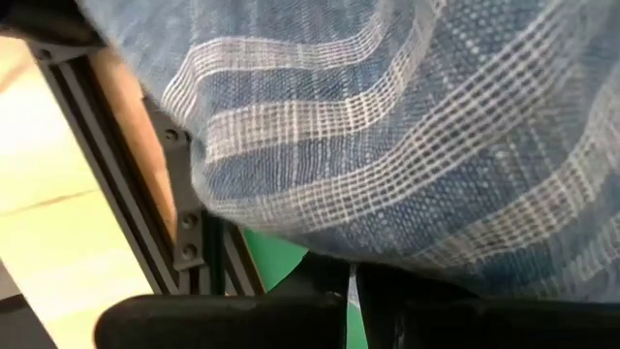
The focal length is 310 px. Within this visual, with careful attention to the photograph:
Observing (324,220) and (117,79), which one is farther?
(117,79)

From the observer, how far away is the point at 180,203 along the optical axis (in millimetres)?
199

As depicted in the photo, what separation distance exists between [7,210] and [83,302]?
94mm

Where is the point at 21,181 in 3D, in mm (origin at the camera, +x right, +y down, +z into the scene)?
(-219, 3, 233)

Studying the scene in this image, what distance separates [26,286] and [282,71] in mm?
317

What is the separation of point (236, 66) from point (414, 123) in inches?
1.82

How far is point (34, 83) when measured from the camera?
0.696ft

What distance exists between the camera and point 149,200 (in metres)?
0.236

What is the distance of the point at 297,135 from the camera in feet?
0.235

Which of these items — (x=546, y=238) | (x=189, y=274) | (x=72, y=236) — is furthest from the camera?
(x=72, y=236)

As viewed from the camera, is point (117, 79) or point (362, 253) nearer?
point (362, 253)

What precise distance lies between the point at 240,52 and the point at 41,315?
12.78 inches

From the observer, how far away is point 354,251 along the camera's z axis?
2.65 inches

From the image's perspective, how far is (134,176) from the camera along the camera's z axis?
8.99 inches

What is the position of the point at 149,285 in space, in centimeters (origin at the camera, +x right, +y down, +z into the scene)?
(-13.6, 9.0, 25.9)

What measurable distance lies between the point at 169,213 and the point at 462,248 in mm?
229

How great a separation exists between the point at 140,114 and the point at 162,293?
0.138 meters

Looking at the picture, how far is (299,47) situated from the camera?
80mm

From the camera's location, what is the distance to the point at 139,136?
22.4cm

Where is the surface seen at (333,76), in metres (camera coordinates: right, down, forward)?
(0.005, -0.024, 0.075)

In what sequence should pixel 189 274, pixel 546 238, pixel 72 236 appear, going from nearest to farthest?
pixel 546 238, pixel 189 274, pixel 72 236

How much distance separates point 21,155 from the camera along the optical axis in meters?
0.227

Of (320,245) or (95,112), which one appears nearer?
(320,245)
